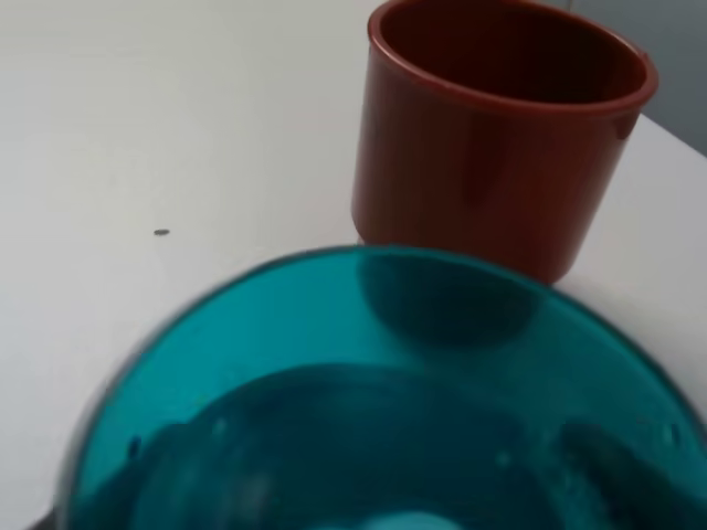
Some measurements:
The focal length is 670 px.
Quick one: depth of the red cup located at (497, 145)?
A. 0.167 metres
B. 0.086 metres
A

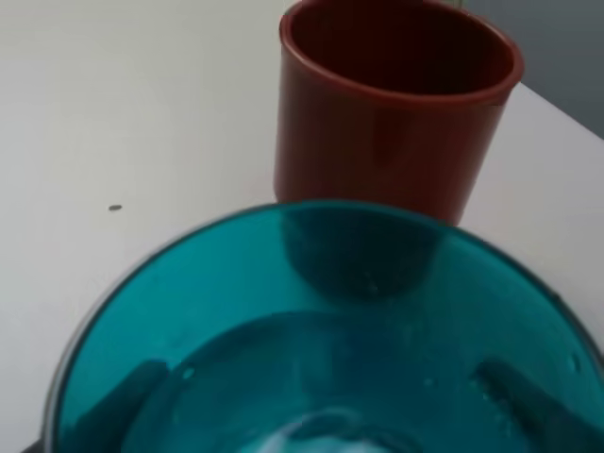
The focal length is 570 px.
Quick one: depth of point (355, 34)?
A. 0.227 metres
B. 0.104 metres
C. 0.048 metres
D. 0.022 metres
A

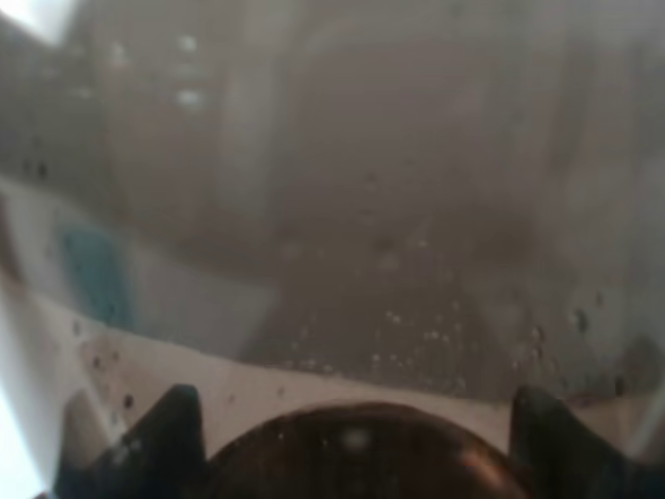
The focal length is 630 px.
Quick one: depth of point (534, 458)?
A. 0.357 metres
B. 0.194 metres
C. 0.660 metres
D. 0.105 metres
D

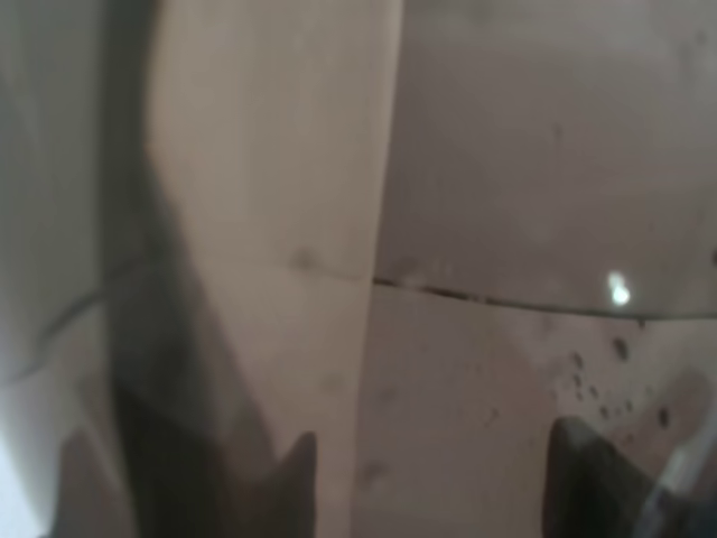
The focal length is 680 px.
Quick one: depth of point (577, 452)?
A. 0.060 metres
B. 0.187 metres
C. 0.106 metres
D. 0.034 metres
C

